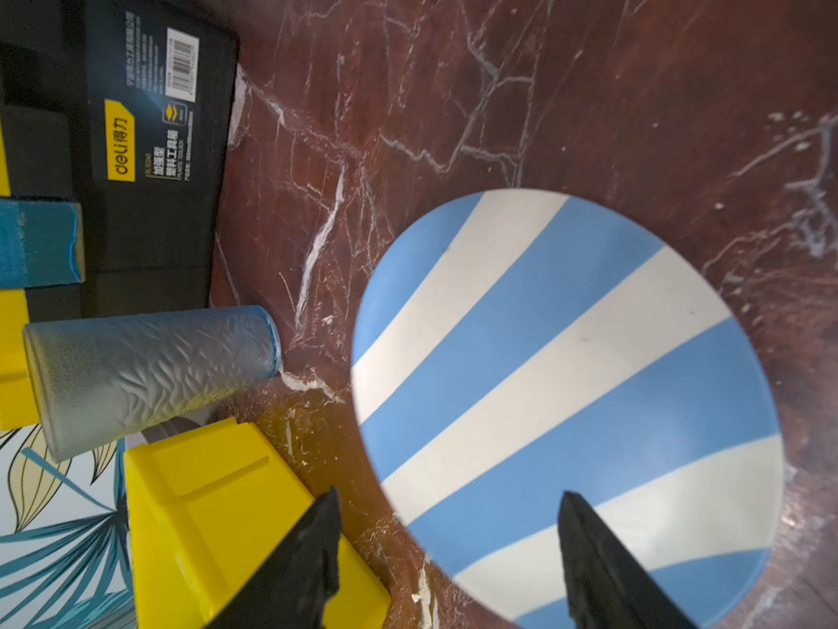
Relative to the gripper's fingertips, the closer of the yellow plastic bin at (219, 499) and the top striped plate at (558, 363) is the top striped plate.
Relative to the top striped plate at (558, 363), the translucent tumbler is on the left in the image.
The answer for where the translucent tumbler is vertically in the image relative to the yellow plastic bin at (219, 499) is up.
